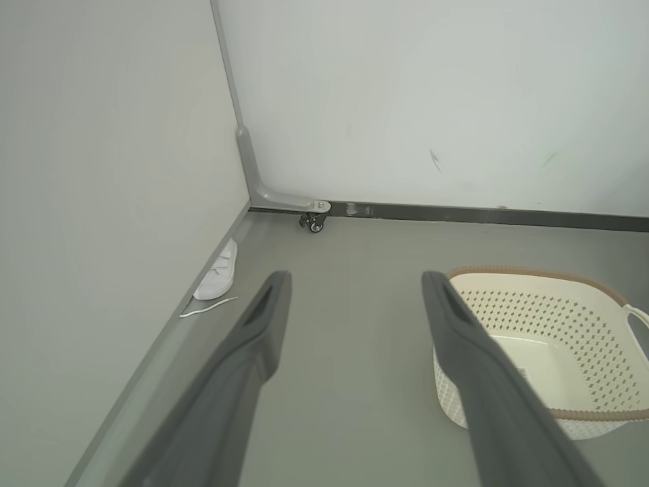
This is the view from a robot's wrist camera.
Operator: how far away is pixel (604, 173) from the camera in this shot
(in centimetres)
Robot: 69.8 centimetres
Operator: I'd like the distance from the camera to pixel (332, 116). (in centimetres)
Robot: 73.7 centimetres
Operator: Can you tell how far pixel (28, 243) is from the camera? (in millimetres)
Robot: 351 millimetres
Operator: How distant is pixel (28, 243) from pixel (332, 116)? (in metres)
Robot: 0.571 metres
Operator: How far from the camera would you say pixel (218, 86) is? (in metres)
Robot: 0.666 metres
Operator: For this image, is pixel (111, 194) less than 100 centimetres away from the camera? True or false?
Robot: true
